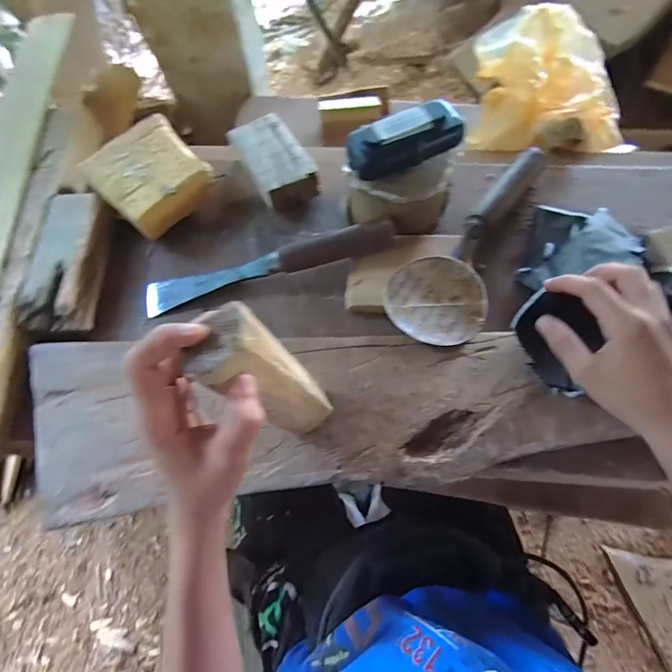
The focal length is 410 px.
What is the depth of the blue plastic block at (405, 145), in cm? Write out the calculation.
Edges: (348, 166), (462, 118)
Real size ≈ 11.4 cm
Size in the image = √((462 - 348)² + (166 - 118)²) = 124 px
Depth = focal length · real size / size in the image = 410 · 11.4 / 124 = 37.7 cm
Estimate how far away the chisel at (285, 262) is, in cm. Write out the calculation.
Edges: (146, 302), (393, 230)
Real size ≈ 26.7 cm
Size in the image = √((393 - 146)² + (302 - 230)²) = 257 px
Depth = focal length · real size / size in the image = 410 · 26.7 / 257 = 42.6 cm
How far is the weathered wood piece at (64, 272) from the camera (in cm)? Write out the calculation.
Edges: (81, 193), (51, 333)
Real size ≈ 15.1 cm
Size in the image = √((81 - 51)² + (333 - 193)²) = 143 px
Depth = focal length · real size / size in the image = 410 · 15.1 / 143 = 43.3 cm
